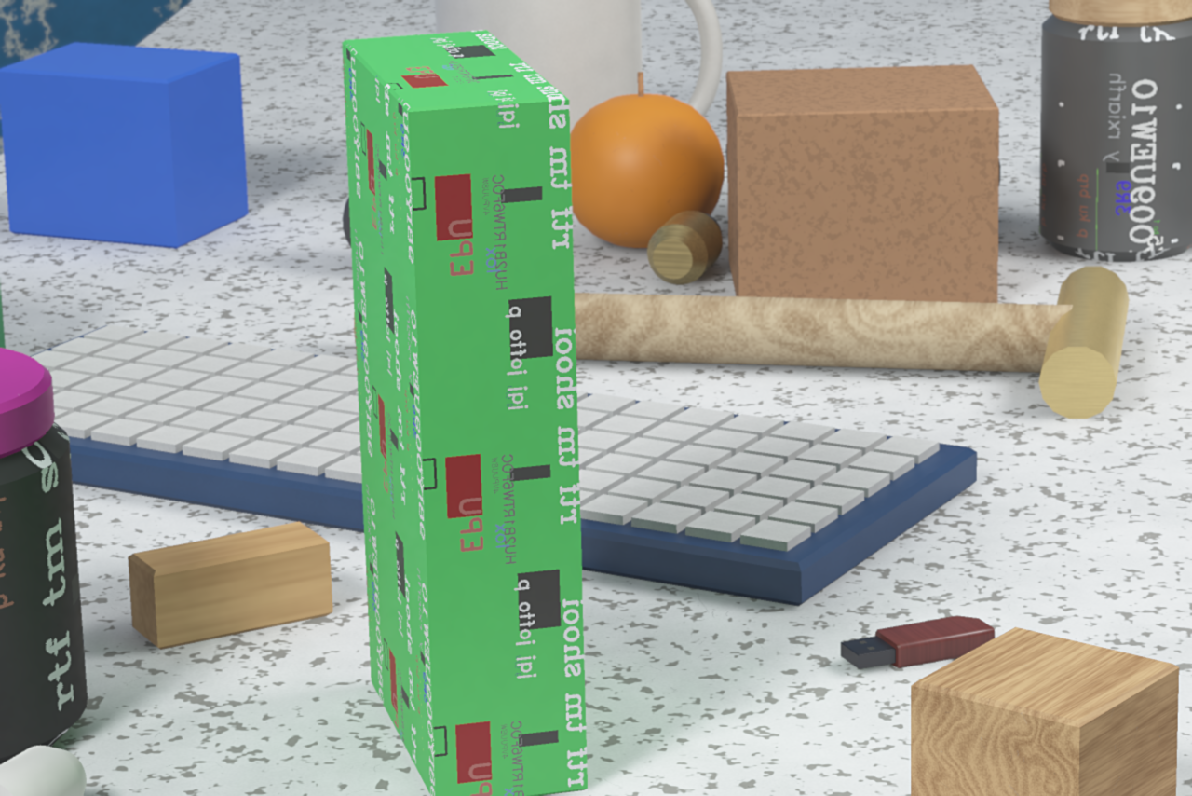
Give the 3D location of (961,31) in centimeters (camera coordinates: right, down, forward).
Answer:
(19.7, -19.8, 192.1)

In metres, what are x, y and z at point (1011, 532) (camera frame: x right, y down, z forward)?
(0.132, 0.043, 1.131)

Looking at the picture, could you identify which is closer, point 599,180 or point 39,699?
point 39,699

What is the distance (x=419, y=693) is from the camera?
94.1cm

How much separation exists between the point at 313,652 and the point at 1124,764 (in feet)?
0.90

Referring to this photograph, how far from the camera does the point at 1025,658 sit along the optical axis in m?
0.89

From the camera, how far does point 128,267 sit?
1479mm

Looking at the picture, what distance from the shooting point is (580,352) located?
1.32 m

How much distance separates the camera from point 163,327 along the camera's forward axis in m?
1.39

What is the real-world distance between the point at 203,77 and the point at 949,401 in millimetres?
404

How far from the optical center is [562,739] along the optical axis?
3.067ft

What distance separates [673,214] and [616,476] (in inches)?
13.26

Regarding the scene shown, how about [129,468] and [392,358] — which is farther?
[129,468]

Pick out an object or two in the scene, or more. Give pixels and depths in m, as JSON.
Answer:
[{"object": "plug", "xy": [918, 642], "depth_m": 1.020}, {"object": "block", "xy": [230, 584], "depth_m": 1.054}]

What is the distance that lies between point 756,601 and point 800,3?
97.9 cm

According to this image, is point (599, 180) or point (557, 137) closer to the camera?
point (557, 137)

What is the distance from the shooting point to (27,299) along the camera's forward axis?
4.705ft

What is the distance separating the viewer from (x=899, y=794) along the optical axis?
3.063 ft
